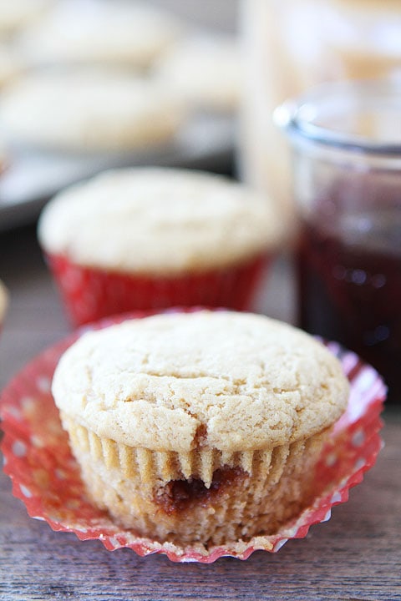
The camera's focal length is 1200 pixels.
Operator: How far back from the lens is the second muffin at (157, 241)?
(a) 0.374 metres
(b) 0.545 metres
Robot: (a) 0.374 metres
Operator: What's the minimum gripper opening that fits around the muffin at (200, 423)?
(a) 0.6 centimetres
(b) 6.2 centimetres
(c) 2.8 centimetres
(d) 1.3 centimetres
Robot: (b) 6.2 centimetres
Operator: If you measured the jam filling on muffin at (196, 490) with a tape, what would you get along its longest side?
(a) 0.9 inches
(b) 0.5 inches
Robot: (a) 0.9 inches
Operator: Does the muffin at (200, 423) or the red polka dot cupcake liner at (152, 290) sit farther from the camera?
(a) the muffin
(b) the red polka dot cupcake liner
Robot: (b) the red polka dot cupcake liner
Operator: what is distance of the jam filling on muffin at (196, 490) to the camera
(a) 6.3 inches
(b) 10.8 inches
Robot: (b) 10.8 inches
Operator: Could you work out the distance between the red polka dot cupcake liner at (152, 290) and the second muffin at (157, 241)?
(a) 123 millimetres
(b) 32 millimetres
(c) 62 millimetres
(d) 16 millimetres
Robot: (d) 16 millimetres
